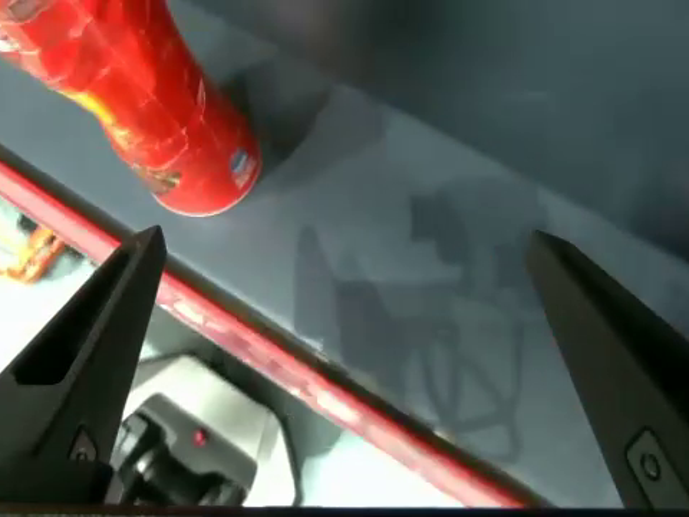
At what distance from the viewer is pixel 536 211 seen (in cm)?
27.4

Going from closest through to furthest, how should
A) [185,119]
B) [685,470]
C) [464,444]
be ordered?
[685,470], [185,119], [464,444]

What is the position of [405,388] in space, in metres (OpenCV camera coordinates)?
(0.032, 0.070, 0.255)

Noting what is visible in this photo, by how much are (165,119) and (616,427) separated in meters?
0.18

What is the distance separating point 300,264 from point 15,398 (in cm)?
20.1

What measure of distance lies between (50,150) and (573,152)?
319 mm

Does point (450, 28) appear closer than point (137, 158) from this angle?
No

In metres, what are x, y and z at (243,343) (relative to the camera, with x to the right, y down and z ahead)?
(-0.057, 0.048, 0.261)

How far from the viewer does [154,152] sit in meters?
0.20

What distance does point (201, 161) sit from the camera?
22.5 cm

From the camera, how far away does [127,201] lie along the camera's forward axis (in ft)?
0.90

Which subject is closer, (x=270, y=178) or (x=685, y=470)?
(x=685, y=470)

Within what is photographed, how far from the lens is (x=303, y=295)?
0.868 feet

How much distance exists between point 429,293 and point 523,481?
107mm

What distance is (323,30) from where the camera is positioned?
30.1 centimetres

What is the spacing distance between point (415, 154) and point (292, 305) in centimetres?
11.6

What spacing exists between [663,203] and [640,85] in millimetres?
75

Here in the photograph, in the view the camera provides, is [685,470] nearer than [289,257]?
Yes

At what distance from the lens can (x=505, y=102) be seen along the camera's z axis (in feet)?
0.95

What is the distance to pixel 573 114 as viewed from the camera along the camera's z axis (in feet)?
0.94

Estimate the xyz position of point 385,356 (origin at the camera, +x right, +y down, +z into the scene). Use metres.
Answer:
(0.022, 0.054, 0.258)

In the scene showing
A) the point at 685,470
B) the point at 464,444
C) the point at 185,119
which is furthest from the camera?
the point at 464,444

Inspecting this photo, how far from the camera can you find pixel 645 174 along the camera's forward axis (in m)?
0.28
